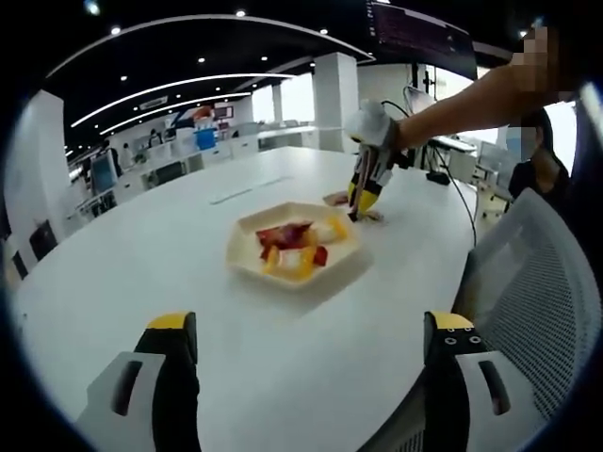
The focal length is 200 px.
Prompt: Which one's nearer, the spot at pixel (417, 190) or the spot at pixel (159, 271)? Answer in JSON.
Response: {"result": "spot at pixel (159, 271)"}

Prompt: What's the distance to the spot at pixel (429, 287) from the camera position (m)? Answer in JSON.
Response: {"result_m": 0.228}

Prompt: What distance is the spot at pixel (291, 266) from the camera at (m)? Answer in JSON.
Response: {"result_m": 0.248}

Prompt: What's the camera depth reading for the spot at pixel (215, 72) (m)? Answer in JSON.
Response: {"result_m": 3.573}

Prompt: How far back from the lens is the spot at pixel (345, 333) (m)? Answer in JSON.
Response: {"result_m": 0.189}

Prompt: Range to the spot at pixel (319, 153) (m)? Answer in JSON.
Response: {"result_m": 1.017}

